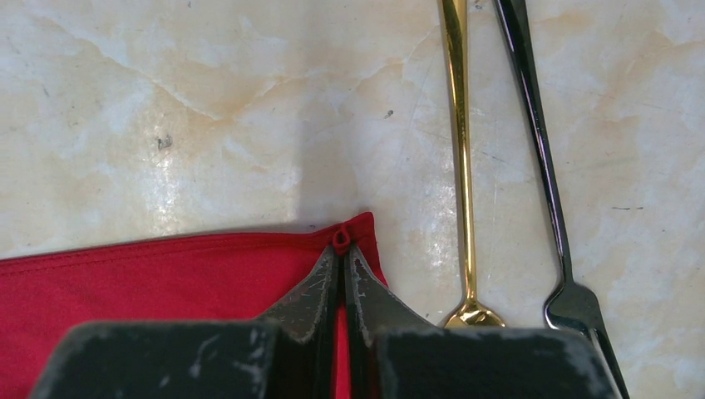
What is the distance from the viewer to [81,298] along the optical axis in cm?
15.9

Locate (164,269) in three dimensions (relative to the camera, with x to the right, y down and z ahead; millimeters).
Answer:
(-81, 29, 154)

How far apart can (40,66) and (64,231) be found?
6.6cm

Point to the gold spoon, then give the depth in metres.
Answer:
(459,166), 0.139 metres

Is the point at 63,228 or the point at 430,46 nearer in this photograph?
the point at 430,46

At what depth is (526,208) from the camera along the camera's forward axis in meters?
0.14

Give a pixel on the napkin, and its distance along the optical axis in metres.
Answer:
[166,291], 0.157 metres

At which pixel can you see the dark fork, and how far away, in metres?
(544, 174), 0.138 metres

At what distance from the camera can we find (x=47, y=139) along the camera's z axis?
0.14m

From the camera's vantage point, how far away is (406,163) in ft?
0.46

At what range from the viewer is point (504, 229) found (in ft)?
0.48

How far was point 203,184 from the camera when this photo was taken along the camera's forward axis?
0.467 feet

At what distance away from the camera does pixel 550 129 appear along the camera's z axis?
5.26 inches

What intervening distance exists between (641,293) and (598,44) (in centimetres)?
10.9

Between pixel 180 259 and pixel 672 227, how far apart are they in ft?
0.67

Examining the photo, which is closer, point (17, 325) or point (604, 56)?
point (604, 56)

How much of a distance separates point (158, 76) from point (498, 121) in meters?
0.13

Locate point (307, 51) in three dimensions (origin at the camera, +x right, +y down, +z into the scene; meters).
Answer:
(-0.016, -0.053, 0.126)

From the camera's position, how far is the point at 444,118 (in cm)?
13.3

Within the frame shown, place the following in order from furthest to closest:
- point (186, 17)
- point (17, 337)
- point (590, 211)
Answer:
point (17, 337) > point (590, 211) > point (186, 17)
